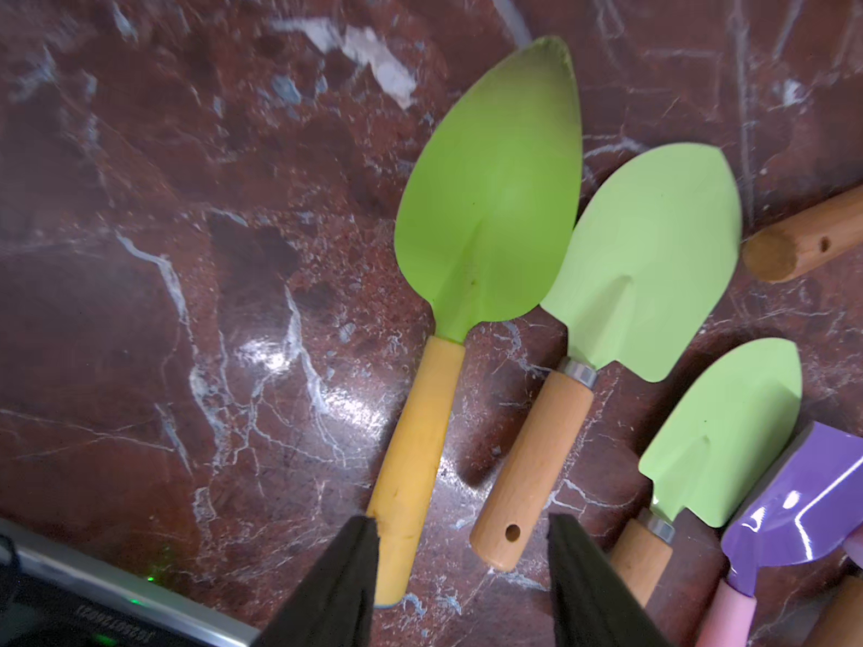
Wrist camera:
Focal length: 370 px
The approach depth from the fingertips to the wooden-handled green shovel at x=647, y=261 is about 10.2 centimetres.
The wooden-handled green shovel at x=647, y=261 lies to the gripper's right.
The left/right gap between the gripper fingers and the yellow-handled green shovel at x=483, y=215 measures 0.9 centimetres right.
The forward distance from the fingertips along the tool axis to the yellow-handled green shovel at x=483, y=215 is 9.0 centimetres.
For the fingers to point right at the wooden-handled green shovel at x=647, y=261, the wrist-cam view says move up.
